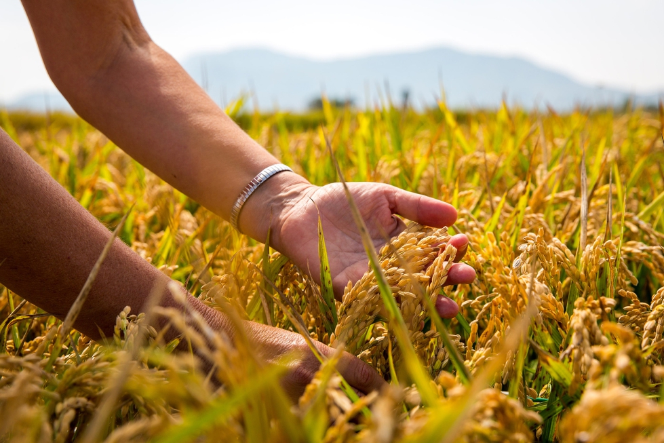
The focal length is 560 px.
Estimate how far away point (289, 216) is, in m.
0.448
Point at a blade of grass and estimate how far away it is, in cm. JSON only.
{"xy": [326, 282], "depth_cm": 37.5}
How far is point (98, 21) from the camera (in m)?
0.471
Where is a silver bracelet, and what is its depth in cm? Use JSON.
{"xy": [252, 188], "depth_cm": 46.7}
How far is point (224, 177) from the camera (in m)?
0.471
